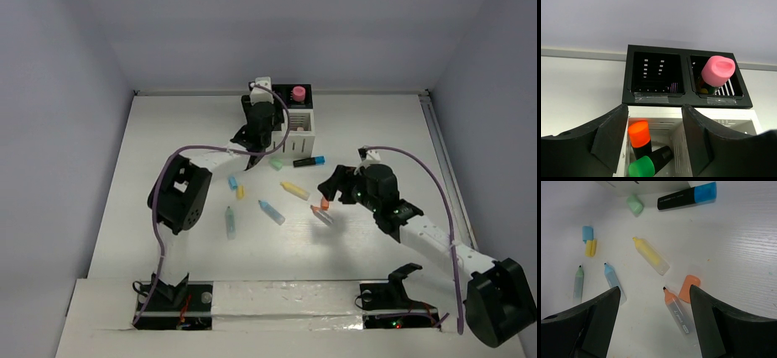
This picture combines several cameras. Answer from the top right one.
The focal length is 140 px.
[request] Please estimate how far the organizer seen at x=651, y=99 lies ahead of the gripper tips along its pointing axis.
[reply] 1.2 in
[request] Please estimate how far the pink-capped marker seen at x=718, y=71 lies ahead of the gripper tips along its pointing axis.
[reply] 2.8 in
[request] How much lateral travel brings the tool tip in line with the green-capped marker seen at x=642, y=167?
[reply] left by 0.6 in
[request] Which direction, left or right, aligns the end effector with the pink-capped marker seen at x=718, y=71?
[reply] right
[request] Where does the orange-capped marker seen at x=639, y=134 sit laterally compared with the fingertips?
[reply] left by 0.8 in
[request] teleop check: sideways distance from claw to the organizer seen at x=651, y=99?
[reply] left by 0.2 in
